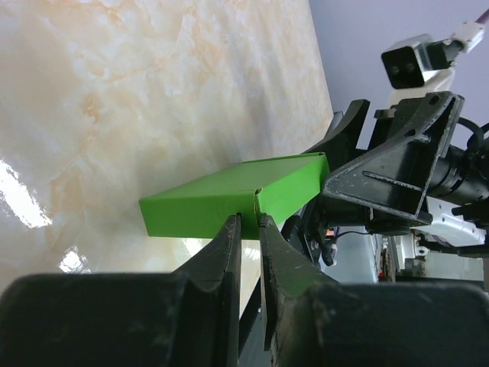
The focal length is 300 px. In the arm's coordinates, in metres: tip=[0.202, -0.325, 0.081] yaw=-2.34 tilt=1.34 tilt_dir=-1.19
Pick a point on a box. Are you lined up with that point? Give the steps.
Box: at (229, 195)
Spot straight below the gripper: (195, 225)
Offset right in the image ≈ -0.008 m, after correcting for the viewing angle (in raw pixels, the point is right of the landing spot)
Offset up in the image ≈ 0.014 m
Image right, in the arm's axes = (cos(yaw), sin(yaw)) = (cos(-2.34), sin(-2.34)) = (-0.696, -0.718)
Image up, in the arm's axes = (-sin(yaw), cos(yaw)) = (0.718, -0.696)
Move = offset right × image right + offset up × image up = -0.008 × (-0.696, -0.718) + 0.014 × (0.718, -0.696) = (0.016, -0.004) m
Target = tip + move = (0.202, -0.325) + (0.016, -0.004) = (0.218, -0.329) m
Length of the move = √(0.016² + (-0.004)²) = 0.016 m
Lined up (within 0.02 m)? 0.016 < 0.02, so yes
